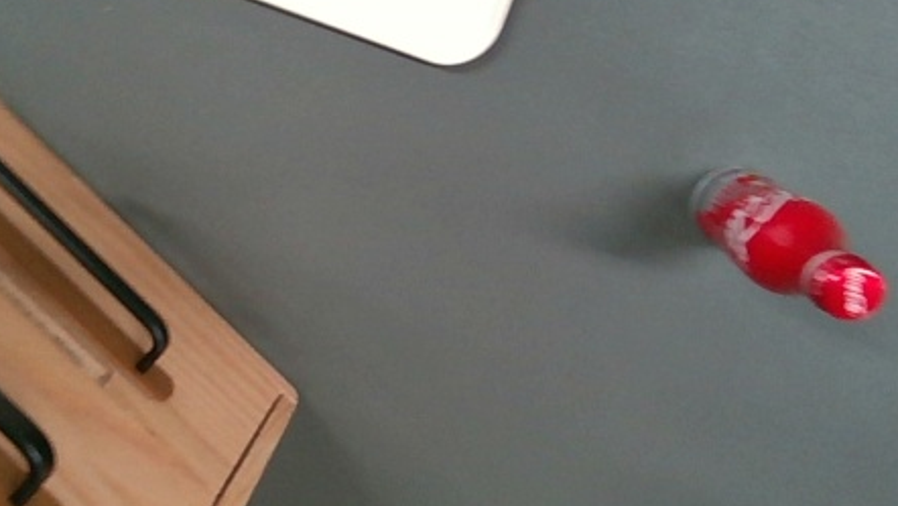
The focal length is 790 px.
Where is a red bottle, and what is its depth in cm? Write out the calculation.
Pixel: (783, 238)
Endpoints: (768, 286), (810, 201)
Apparent span = √((810 − 768)² + (286 − 201)²) = 95 px
Physical span ≈ 5.2 cm
Distance from the camera = focal length × physical span ÷ apparent span = 790 × 5.2 ÷ 95 = 43.2 cm
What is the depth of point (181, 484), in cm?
43.9
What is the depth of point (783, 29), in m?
0.486
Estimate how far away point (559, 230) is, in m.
0.547
